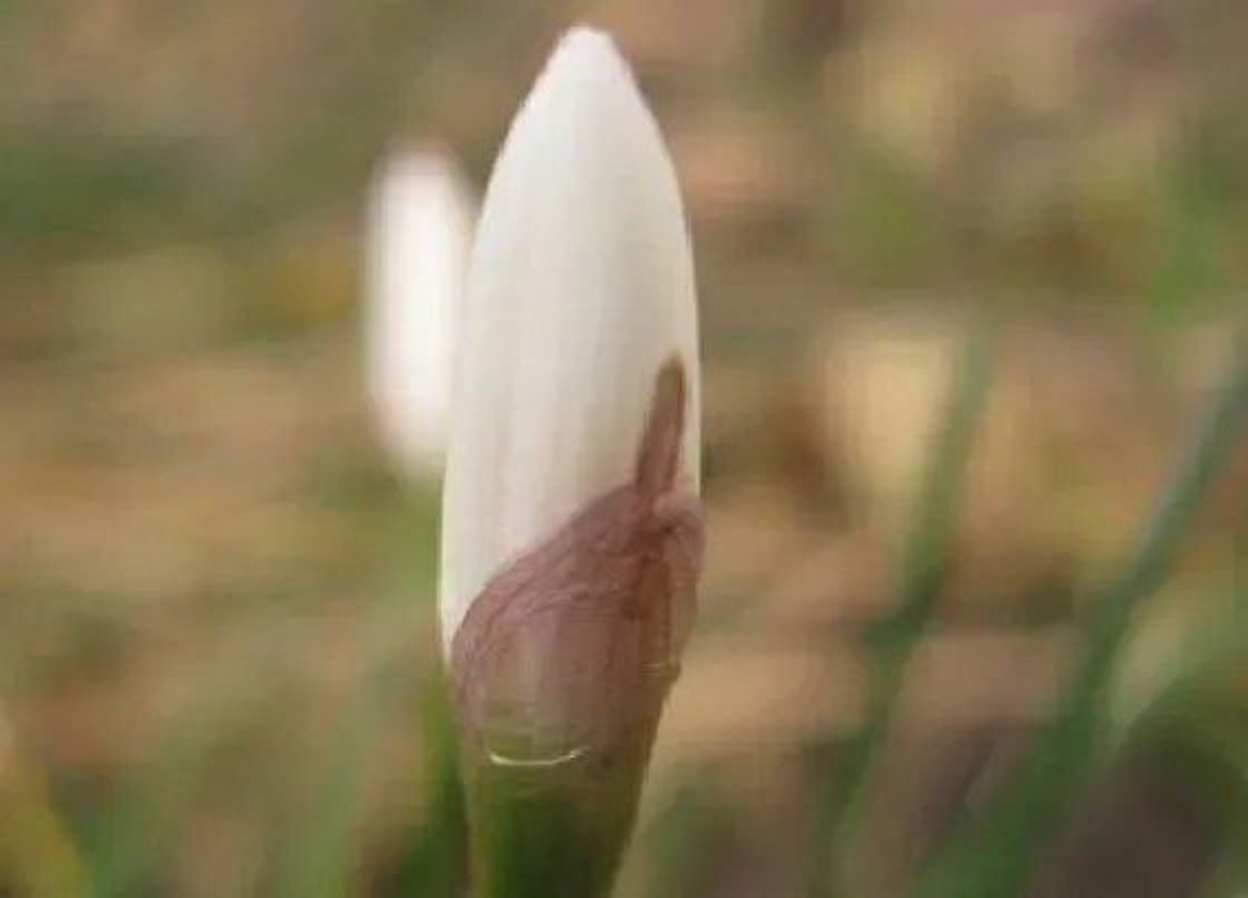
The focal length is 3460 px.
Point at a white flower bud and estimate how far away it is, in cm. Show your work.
Position in the image: (564, 319)
Endpoints: (449, 654), (609, 38)
Size in the image = sqrt((609 - 449)^2 + (654 - 38)^2) = 636 px
Real size ≈ 2.3 cm
Depth = focal length * real size / size in the image = 3460 * 2.3 / 636 = 12.5 cm
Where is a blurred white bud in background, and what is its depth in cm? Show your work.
Position in the image: (413, 301)
Endpoints: (413, 480), (422, 145)
Size in the image = sqrt((422 - 413)^2 + (480 - 145)^2) = 335 px
Real size ≈ 1.7 cm
Depth = focal length * real size / size in the image = 3460 * 1.7 / 335 = 17.6 cm
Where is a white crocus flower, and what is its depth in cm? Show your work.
Position in the image: (573, 477)
Endpoints: (547, 892), (593, 36)
Size in the image = sqrt((593 - 547)^2 + (892 - 36)^2) = 857 px
Real size ≈ 3.2 cm
Depth = focal length * real size / size in the image = 3460 * 3.2 / 857 = 12.9 cm
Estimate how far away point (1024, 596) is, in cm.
24.1
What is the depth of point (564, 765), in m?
0.133
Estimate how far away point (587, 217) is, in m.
0.126
